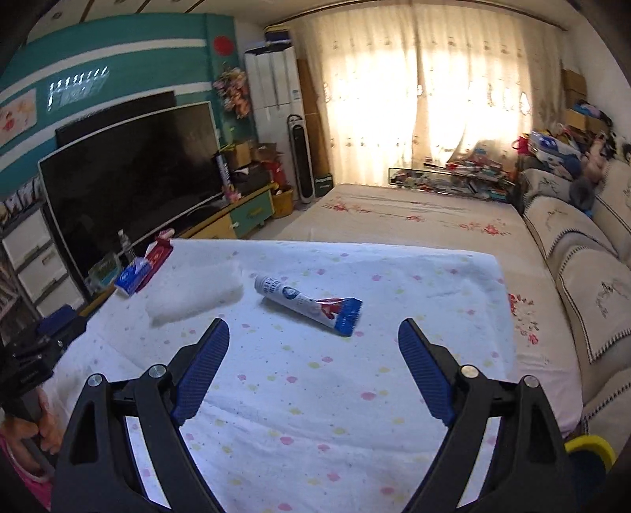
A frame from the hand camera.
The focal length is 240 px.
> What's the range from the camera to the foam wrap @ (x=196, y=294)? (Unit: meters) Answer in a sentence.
The foam wrap @ (x=196, y=294) is at a depth of 0.314 m.
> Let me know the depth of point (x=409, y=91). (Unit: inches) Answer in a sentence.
Measured from the camera, point (x=409, y=91) is 75.2 in away.
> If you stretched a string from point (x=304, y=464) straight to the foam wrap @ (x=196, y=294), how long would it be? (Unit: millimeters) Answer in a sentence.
A straight line from point (x=304, y=464) to the foam wrap @ (x=196, y=294) would be 262 mm long.
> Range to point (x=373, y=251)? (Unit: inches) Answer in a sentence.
Seen from the camera, point (x=373, y=251) lies at a depth of 12.5 in.
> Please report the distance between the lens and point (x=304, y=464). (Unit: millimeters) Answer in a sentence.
The estimated depth of point (x=304, y=464) from the camera is 133 mm.
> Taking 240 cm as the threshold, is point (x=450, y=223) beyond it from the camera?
no
